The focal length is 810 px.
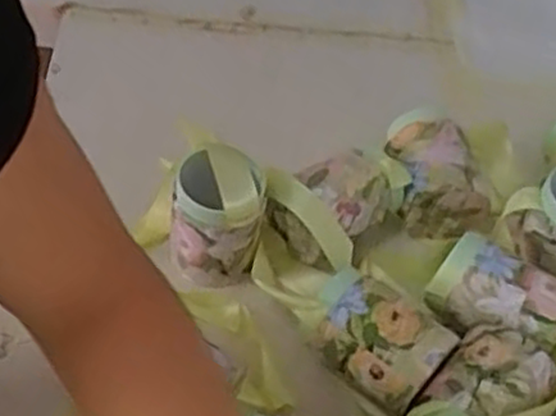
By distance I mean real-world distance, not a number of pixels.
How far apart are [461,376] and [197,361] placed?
250 mm

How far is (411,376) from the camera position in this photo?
560mm

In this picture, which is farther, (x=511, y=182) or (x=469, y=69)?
(x=469, y=69)

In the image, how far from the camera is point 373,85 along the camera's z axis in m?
0.87

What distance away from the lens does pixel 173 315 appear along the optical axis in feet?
1.25

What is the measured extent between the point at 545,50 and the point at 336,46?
0.756ft

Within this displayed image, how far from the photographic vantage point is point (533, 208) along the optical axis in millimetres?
655

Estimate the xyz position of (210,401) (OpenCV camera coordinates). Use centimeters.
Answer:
(-3.1, 9.0, 37.2)

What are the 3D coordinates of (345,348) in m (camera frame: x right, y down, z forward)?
(0.048, 0.100, 0.578)

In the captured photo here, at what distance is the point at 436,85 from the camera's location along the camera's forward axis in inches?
33.66

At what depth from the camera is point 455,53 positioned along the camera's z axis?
874 mm

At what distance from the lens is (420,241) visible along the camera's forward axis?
716 millimetres

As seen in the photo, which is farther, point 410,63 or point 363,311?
point 410,63

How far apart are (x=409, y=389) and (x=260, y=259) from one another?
0.15 m

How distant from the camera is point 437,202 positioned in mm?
663

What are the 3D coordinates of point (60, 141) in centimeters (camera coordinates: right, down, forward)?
(-8.5, -2.6, 31.3)

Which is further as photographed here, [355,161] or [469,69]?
[469,69]

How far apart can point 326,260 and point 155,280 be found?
29.2cm

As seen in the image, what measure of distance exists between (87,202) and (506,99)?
594 millimetres

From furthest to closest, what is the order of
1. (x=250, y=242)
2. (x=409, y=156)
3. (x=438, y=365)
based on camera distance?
1. (x=409, y=156)
2. (x=250, y=242)
3. (x=438, y=365)

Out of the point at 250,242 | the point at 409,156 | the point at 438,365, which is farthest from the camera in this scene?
the point at 409,156

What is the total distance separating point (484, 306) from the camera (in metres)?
0.61

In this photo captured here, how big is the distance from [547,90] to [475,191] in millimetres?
216
